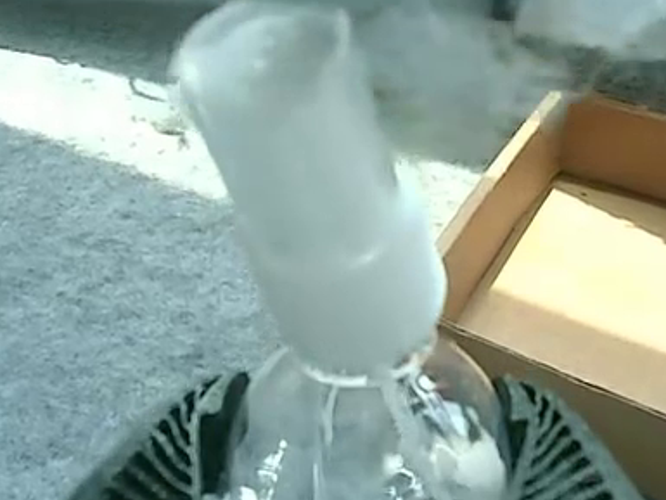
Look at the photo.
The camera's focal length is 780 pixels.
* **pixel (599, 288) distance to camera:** 291mm.
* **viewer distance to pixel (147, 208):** 344mm.
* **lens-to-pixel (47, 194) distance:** 354mm.
